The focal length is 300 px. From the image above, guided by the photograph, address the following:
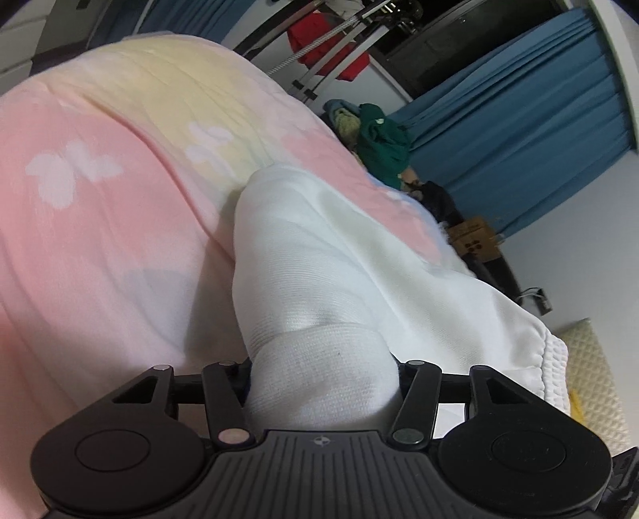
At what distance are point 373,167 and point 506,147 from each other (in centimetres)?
117.5

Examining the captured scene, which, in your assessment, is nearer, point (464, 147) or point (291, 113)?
point (291, 113)

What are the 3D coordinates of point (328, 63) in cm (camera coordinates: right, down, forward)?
(2.2, -99.7, 112.7)

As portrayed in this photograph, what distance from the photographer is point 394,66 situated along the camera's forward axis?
154.6 centimetres

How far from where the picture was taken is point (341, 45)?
3.383 feet

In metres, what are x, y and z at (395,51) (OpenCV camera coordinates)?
(0.464, -1.485, 1.501)

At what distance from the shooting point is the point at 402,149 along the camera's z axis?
1.467 metres

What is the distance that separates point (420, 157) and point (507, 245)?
3.912 ft

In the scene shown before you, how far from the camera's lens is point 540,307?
1775 mm

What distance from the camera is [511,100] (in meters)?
1.429

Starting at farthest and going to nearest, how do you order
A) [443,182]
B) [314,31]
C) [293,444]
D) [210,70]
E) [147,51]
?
[443,182] > [314,31] > [210,70] > [147,51] > [293,444]

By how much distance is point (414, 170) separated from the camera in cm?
189.0

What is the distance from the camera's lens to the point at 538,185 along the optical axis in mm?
1879

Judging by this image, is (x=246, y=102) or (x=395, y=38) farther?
(x=395, y=38)

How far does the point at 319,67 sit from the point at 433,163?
3.501 ft

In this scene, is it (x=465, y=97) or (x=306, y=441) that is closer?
(x=306, y=441)

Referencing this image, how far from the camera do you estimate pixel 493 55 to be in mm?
1214

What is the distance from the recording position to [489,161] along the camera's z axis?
1.786 meters

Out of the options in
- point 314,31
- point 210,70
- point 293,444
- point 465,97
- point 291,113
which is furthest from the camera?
point 465,97

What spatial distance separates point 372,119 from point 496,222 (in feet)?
4.903

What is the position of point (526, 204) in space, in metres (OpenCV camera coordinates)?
(1.681, -0.627, 2.035)

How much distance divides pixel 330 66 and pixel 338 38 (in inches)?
6.11

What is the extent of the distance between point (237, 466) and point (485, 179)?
234.2 centimetres
